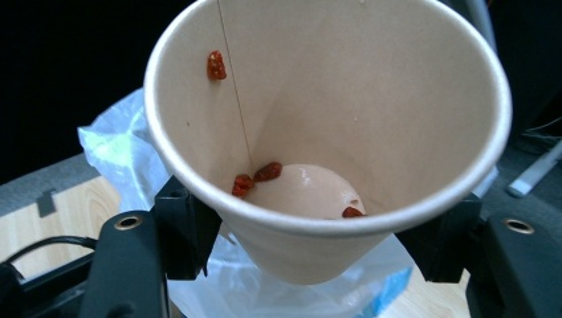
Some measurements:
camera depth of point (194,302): 15 cm.
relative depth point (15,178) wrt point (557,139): -22 cm.
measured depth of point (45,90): 116 cm.
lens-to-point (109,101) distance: 132 cm.
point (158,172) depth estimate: 18 cm.
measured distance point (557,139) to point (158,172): 206 cm.
